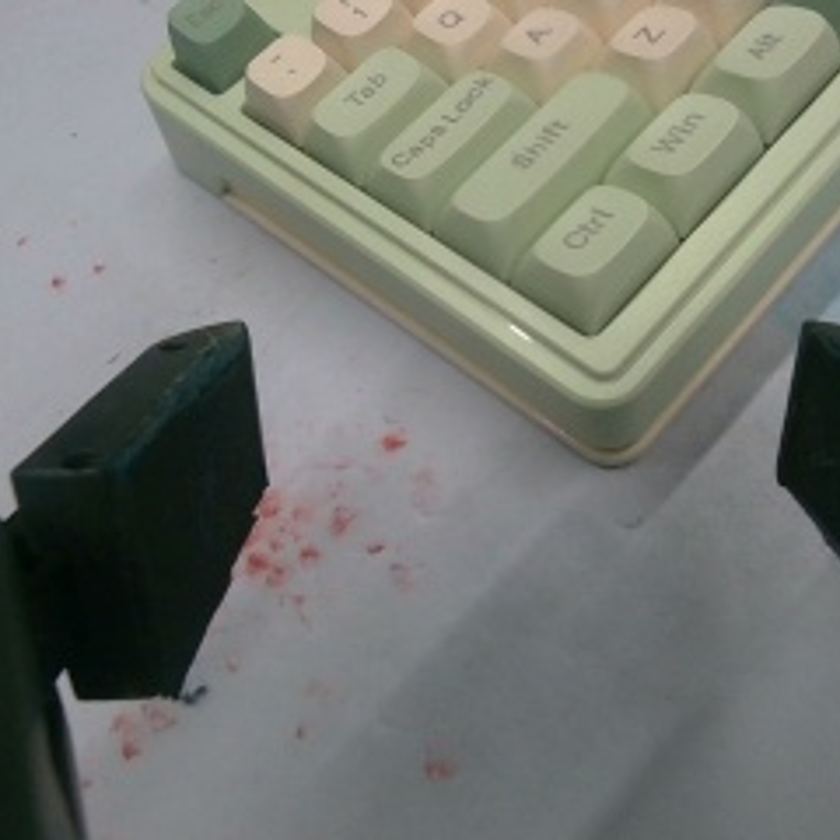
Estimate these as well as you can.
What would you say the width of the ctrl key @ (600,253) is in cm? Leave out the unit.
2.2

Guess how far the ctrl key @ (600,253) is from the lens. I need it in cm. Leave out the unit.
11.7

